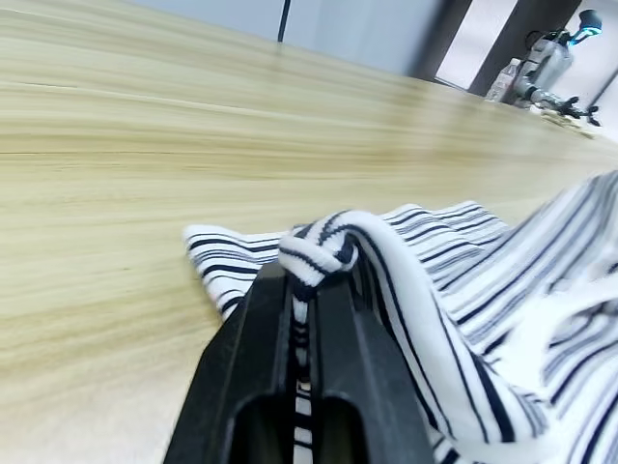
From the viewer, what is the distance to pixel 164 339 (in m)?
0.113

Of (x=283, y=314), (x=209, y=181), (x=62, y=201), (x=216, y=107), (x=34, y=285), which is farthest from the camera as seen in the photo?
(x=216, y=107)

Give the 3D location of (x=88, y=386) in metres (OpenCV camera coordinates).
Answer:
(-0.072, 0.044, 0.095)

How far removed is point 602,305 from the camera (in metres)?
0.191

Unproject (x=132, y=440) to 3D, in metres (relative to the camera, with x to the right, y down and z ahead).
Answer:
(-0.054, 0.058, 0.088)

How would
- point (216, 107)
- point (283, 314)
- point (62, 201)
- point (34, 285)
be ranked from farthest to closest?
point (216, 107) > point (62, 201) > point (34, 285) > point (283, 314)

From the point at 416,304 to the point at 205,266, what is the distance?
0.097m

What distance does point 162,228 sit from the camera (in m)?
0.155

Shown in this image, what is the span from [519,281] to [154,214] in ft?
0.732

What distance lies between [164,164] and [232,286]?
11.9 cm

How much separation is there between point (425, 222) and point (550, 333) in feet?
0.329

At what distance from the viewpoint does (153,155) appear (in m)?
0.201

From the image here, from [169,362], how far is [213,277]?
0.126 ft

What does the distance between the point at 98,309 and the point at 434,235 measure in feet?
0.650

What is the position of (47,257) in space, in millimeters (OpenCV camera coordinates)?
(-111, 3, 123)

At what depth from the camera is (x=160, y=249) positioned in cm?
14.4

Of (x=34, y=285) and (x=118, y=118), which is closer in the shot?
(x=34, y=285)

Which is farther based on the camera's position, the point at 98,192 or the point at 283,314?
the point at 98,192

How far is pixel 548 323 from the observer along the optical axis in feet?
0.541

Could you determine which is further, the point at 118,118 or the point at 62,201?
the point at 118,118

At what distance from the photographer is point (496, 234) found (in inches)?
9.09

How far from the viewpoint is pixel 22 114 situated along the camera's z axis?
0.631ft

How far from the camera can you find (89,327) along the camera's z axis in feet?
0.354
